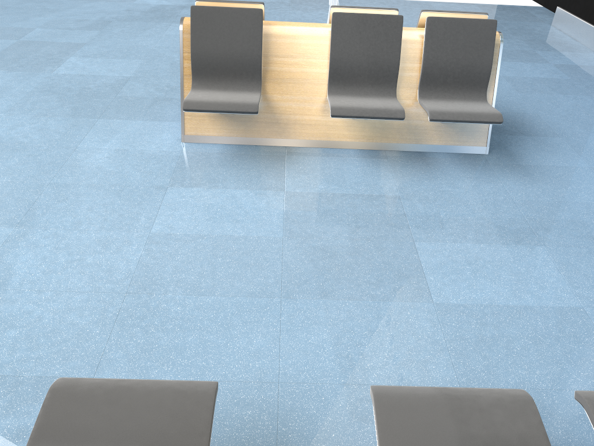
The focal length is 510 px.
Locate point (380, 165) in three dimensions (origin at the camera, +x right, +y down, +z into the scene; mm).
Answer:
(587, -407, 3625)

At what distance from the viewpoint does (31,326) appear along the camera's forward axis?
7.39 feet

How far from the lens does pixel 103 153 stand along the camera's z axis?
359 centimetres

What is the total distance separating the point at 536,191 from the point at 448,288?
129 cm

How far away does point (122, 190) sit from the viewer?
320cm

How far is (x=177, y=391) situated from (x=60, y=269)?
1.36 meters

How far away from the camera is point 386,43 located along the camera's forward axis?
3.56 meters

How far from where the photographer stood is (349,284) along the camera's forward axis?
2.58 metres

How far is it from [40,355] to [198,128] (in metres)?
2.07

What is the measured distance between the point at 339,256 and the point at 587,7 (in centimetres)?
655

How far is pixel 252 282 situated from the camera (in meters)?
2.56

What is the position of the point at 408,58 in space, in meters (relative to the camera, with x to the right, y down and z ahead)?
(0.79, -1.17, 3.66)

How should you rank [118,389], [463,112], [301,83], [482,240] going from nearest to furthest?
[118,389] < [482,240] < [463,112] < [301,83]

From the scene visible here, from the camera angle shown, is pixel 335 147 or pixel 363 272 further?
pixel 335 147

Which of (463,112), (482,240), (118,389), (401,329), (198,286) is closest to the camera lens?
(118,389)

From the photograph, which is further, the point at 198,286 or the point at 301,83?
the point at 301,83

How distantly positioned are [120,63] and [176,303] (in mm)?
3585

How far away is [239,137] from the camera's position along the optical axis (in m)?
3.78

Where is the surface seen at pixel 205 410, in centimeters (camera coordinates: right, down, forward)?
(-26, 54, 149)

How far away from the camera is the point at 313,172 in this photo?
11.5 ft

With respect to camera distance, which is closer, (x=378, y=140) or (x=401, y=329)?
(x=401, y=329)

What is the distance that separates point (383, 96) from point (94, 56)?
3.26m

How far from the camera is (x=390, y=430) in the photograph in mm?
1467
